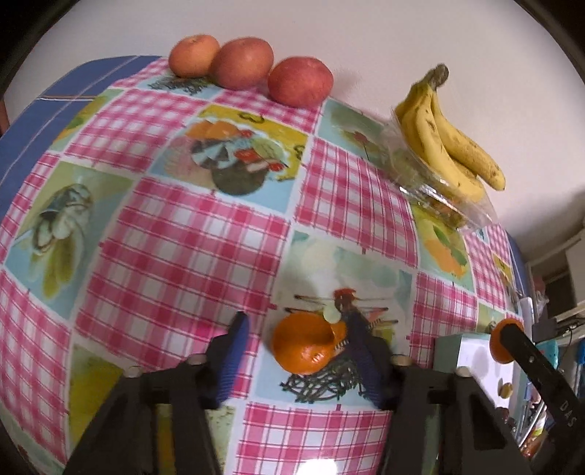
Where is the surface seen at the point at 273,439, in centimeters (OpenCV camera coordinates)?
(-1.4, 11.2, 10.4)

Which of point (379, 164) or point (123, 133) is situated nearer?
point (123, 133)

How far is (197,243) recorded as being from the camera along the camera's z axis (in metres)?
0.134

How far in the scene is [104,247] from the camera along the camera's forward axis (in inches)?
4.30

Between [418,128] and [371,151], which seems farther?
[371,151]

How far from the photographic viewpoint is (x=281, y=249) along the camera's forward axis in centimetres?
15.1

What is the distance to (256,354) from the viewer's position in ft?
0.404

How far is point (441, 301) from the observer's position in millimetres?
185

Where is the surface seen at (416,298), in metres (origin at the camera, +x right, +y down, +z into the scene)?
(0.107, 0.037, 0.177)

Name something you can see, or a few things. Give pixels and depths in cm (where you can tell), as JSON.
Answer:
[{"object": "small tangerine", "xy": [305, 345], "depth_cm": 10.7}, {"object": "checked tablecloth", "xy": [176, 252], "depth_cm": 12.7}, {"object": "held orange", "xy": [498, 339]}]

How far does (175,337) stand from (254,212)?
0.318 feet

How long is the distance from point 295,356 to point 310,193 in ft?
0.408

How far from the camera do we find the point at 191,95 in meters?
0.184

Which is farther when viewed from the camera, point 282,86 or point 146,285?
point 282,86

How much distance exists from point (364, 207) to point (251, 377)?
0.530 ft

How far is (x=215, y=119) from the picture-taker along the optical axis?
0.578 feet

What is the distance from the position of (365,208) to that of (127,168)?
8.12 inches

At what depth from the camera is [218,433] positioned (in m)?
0.096
